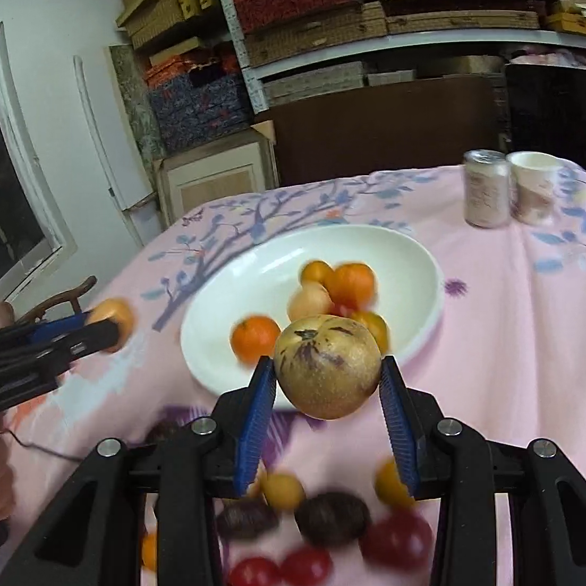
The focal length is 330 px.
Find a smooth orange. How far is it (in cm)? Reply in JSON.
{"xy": [253, 338], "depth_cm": 26.5}
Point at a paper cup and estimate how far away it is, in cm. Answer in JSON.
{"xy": [534, 170], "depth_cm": 32.0}
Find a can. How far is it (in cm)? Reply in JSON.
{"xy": [486, 168], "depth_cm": 34.5}
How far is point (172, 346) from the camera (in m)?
0.344
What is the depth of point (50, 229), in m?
1.001
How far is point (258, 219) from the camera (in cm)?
56.7
